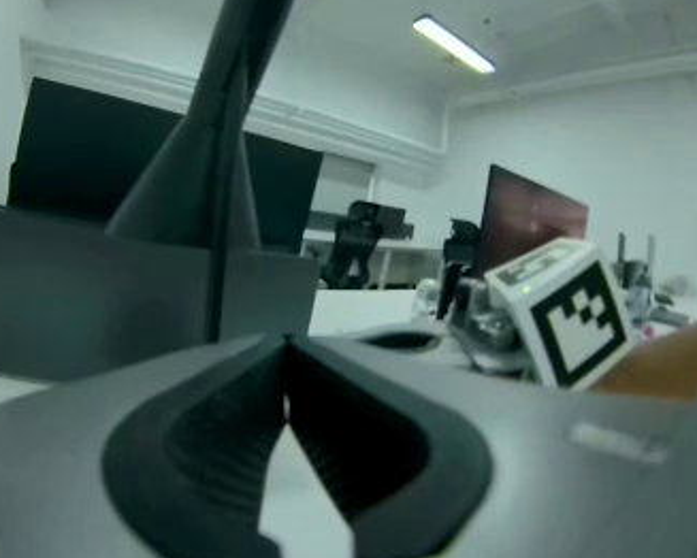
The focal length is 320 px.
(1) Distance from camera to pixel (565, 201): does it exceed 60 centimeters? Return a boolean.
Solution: True
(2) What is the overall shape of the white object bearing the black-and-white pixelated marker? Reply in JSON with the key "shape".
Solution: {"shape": "cube"}
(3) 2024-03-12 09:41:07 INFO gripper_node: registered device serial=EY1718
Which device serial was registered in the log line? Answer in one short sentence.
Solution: The registered device serial is EY1718.
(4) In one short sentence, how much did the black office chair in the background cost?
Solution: The photo can't show what the chair cost, so I can't tell.
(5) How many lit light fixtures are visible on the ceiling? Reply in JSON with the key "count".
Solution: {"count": 1}
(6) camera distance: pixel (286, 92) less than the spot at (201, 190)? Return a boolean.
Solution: False
